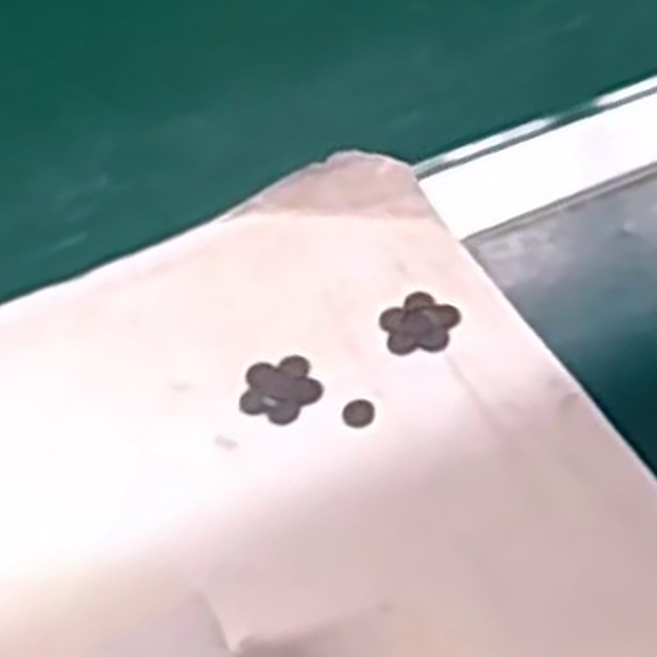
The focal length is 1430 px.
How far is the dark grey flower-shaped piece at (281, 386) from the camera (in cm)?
46.6
